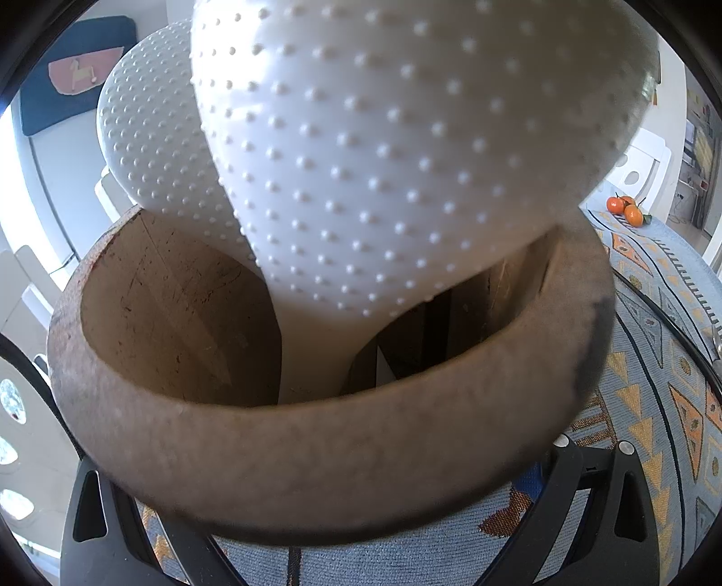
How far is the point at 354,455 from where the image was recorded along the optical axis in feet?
0.12

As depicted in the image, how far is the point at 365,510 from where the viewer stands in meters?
0.04

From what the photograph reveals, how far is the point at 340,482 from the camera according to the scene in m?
0.04

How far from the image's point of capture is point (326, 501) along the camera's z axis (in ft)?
0.12

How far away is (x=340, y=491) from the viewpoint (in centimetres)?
3.6

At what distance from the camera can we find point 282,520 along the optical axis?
34mm

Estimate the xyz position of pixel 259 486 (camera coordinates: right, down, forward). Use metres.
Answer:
(-0.016, 0.030, 0.036)

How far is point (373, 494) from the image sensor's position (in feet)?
0.12

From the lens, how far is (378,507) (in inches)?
1.40

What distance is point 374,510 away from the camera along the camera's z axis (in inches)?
1.40
